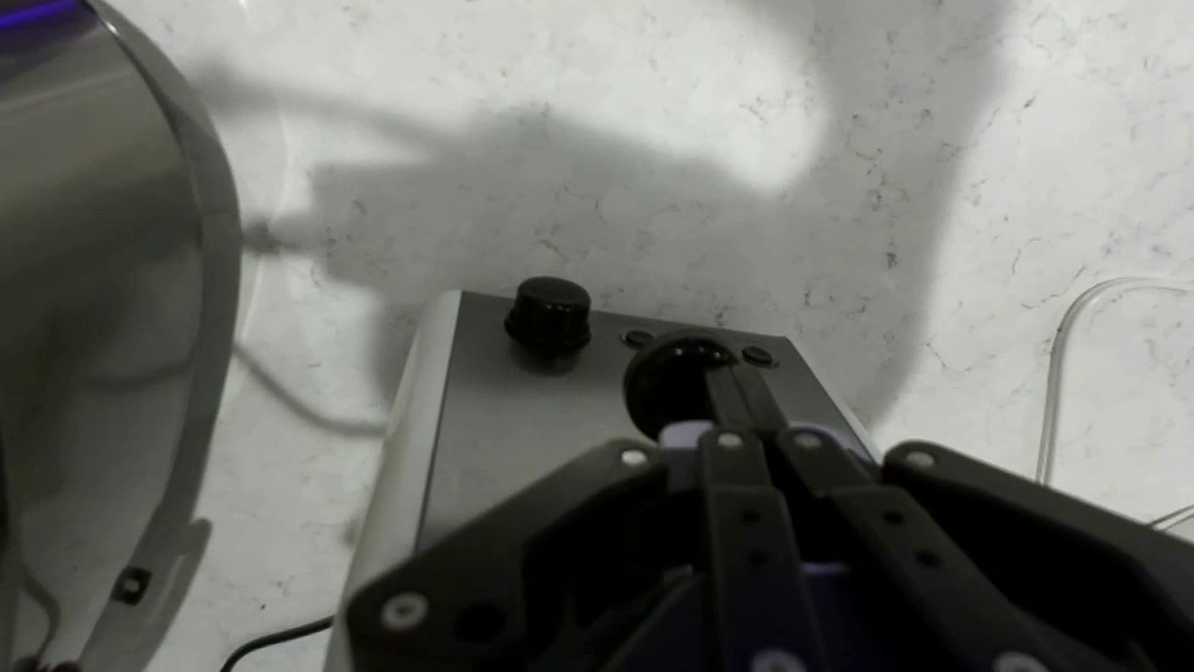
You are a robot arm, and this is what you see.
gripper opening for the black dial: 3.0 centimetres.
the black dial camera distance: 22.6 centimetres.
